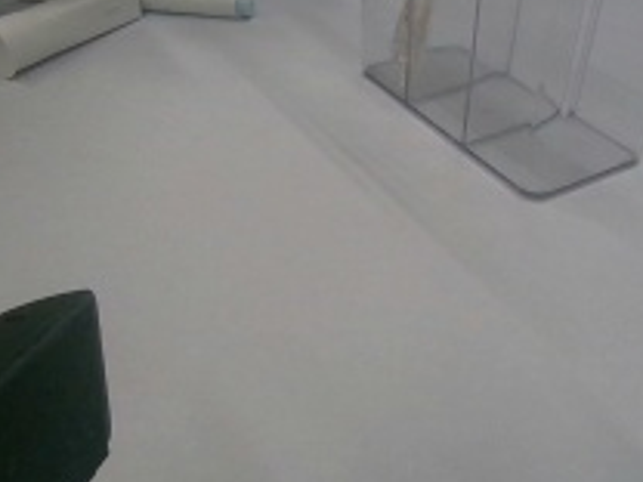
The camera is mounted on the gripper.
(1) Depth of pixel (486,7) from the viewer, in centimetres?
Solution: ~22.8 centimetres
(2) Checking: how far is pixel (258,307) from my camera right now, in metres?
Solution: ~0.207 metres
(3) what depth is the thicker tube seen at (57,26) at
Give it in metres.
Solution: ~0.342 metres
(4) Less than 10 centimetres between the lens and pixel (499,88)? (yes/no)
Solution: no
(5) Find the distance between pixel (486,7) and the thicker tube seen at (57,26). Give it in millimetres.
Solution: ~220 millimetres
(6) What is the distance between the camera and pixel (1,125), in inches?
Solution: ~11.7 inches
